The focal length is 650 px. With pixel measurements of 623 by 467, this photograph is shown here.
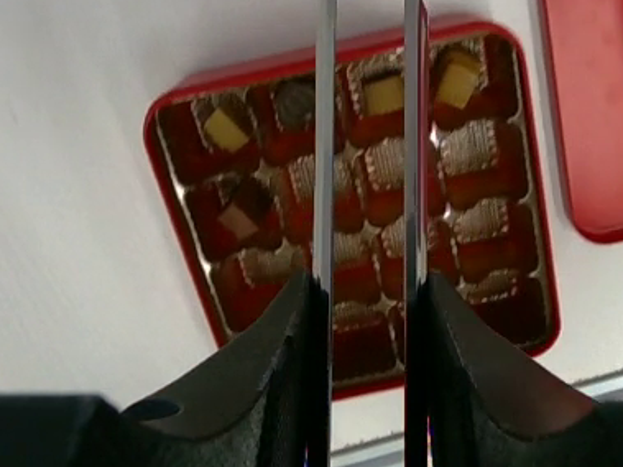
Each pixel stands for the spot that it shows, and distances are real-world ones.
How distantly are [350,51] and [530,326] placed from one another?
0.606 ft

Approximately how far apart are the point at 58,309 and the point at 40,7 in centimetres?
17.8

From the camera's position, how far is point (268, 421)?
0.240ft

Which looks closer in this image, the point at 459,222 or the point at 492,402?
the point at 492,402

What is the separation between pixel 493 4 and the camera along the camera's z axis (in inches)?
12.96

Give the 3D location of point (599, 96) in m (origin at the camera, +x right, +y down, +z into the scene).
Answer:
(0.161, -0.077, 0.343)

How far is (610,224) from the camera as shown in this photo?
37.2 centimetres

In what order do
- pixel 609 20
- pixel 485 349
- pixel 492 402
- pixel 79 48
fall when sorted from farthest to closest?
pixel 79 48 → pixel 609 20 → pixel 485 349 → pixel 492 402

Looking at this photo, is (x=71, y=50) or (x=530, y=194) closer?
(x=530, y=194)

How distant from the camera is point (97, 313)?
41.2cm

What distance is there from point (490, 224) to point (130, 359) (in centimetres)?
24.0

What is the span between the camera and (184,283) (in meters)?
0.402

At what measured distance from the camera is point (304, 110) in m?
0.329

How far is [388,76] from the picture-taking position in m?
0.329

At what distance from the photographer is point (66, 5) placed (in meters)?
0.343

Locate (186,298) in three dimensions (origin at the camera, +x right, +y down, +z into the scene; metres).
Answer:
(-0.075, 0.039, 0.405)

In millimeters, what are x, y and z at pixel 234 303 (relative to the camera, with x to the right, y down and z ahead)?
(-40, 37, 352)

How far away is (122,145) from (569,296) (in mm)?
282

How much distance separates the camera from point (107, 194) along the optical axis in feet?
1.253

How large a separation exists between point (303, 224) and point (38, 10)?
17.6 cm

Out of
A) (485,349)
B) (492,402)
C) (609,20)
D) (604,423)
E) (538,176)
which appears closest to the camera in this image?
(604,423)

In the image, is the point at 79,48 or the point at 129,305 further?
the point at 129,305

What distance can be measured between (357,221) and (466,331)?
23.0cm
